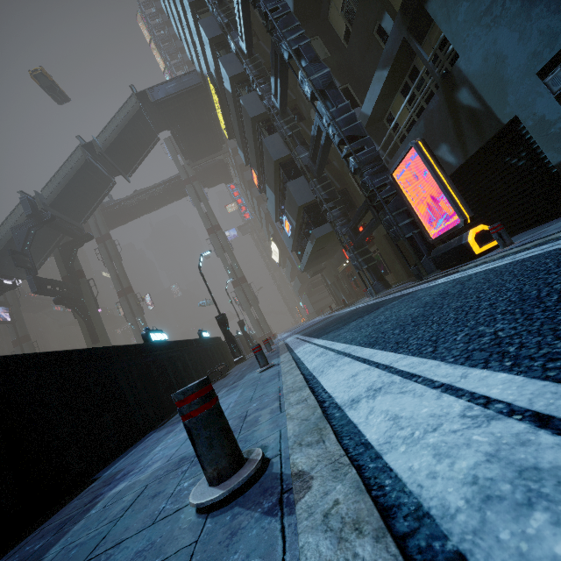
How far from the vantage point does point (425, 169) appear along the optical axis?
9.62 m

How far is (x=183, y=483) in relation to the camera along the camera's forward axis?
2.00 m

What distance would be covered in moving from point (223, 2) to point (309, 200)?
12.6 meters

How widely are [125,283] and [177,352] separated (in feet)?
122

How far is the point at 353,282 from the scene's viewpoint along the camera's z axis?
22.2m

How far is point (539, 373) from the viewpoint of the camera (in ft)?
3.90

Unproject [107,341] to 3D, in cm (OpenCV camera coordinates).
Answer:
(-1791, 630, 2902)

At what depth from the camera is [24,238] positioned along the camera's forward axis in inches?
964

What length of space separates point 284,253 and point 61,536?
141 ft

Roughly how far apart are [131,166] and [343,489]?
36.7 meters

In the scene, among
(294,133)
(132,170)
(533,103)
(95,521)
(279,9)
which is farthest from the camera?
(132,170)

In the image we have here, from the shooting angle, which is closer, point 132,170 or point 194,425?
point 194,425

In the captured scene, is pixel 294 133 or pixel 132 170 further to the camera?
pixel 132 170

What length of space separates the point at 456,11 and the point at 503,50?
1573 mm

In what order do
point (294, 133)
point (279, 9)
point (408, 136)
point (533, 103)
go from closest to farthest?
point (533, 103) → point (408, 136) → point (279, 9) → point (294, 133)

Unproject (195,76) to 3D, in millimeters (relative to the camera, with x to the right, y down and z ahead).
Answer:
(-8298, -19992, 27516)

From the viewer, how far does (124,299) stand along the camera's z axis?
40.4 metres

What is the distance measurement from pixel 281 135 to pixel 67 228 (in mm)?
25553

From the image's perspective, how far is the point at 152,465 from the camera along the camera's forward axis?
296 centimetres

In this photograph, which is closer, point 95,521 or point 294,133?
point 95,521

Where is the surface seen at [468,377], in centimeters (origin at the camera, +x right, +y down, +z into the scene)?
(98, 50, 146)

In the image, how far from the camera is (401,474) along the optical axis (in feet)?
3.47

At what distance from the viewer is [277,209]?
72.2 ft
